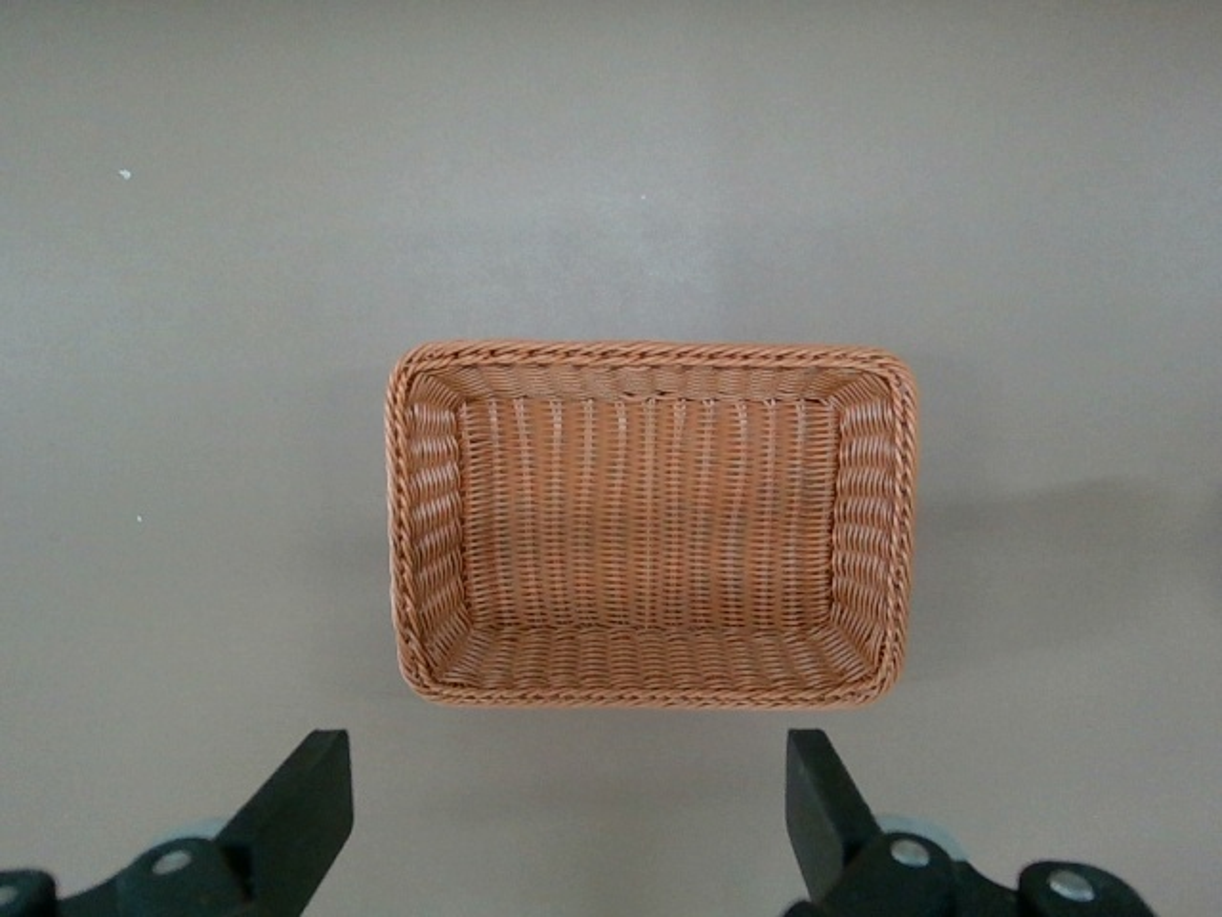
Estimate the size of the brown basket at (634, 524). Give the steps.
Actual size: about 34.4 cm
Edge pixels: (391, 521), (912, 526)
Size in pixels = sqrt((912 - 391)^2 + (526 - 521)^2) = 521 px
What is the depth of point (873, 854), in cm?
10.5
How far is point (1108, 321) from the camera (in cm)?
53.0
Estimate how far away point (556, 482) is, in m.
0.538
